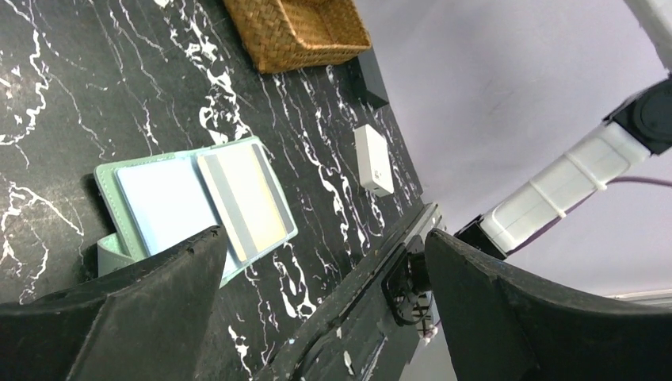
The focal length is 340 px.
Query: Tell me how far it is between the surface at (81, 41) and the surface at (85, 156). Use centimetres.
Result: About 8.2 cm apart.
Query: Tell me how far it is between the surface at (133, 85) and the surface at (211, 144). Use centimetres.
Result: About 7.1 cm apart.
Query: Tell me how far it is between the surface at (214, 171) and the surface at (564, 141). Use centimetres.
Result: About 67.2 cm apart.
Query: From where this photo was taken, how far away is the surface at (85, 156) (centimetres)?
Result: 20.5 cm or so.
